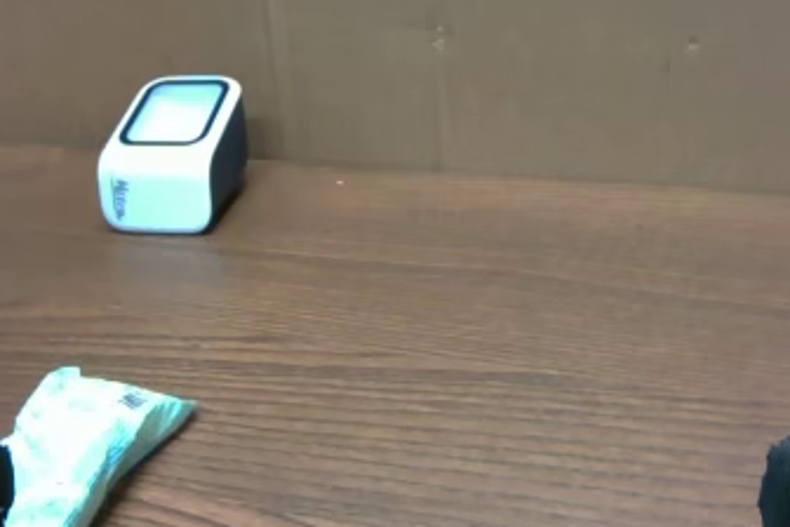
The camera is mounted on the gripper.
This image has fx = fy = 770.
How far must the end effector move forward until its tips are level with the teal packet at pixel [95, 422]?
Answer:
199 mm
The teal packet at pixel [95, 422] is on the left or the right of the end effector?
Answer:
left
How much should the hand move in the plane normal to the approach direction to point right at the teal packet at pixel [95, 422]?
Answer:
140 mm to the left / 168 mm down
